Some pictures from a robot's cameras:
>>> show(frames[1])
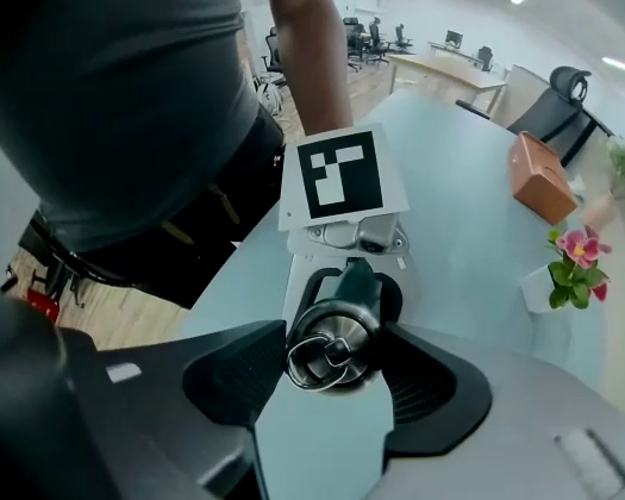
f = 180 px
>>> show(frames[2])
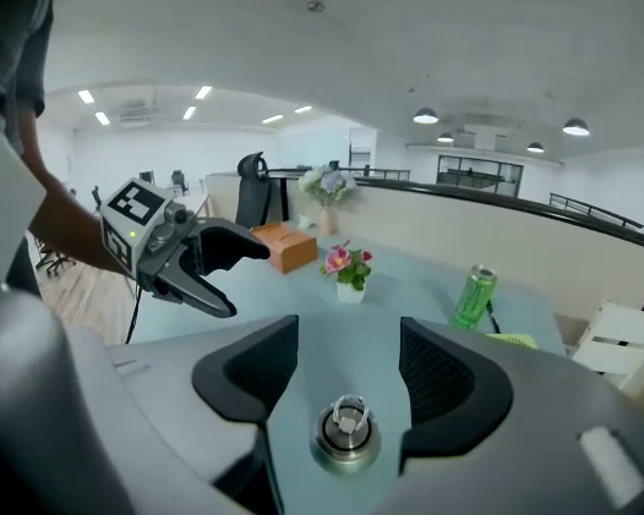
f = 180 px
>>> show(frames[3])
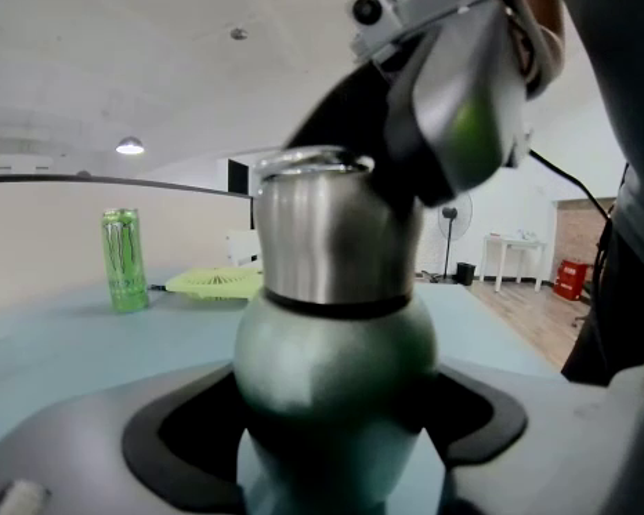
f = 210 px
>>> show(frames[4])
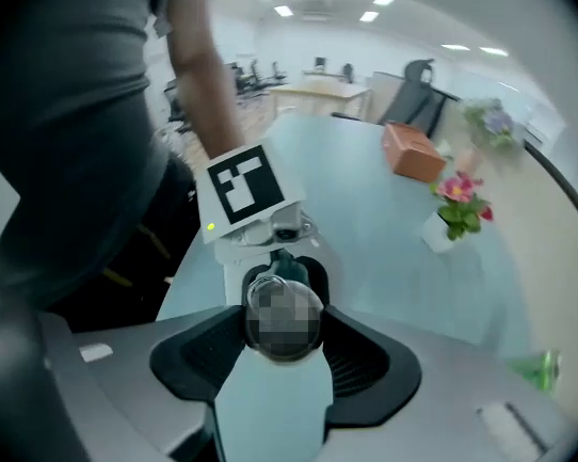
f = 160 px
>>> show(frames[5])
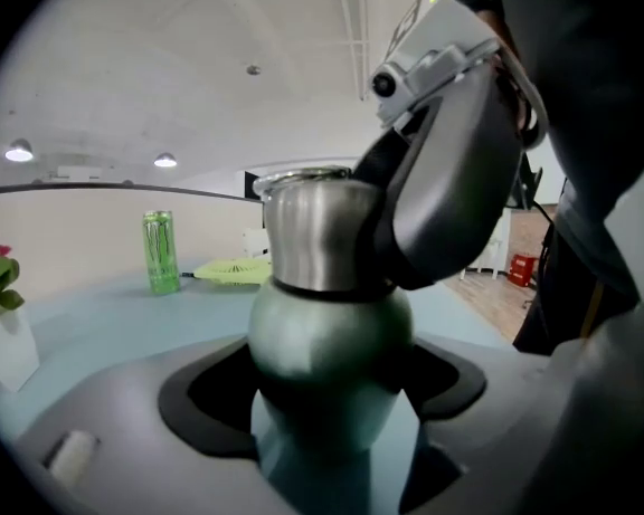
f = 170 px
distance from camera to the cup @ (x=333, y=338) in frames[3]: 6.7 cm
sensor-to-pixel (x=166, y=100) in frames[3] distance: 303.6 cm
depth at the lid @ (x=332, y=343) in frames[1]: 9.9 cm
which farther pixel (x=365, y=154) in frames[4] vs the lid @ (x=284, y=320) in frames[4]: Pixel (x=365, y=154) in frames[4]
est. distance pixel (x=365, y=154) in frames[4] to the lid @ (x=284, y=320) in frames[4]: 53.1 cm
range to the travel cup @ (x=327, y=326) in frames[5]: 6.5 cm
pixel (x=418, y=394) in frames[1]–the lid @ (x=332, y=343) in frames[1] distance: 5.3 cm
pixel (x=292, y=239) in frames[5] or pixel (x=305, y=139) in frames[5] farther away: Pixel (x=305, y=139) in frames[5]
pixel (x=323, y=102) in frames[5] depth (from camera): 267.6 cm
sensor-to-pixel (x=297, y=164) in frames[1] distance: 11.5 cm
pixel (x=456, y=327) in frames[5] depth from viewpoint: 17.3 cm
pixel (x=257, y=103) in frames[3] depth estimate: 313.2 cm
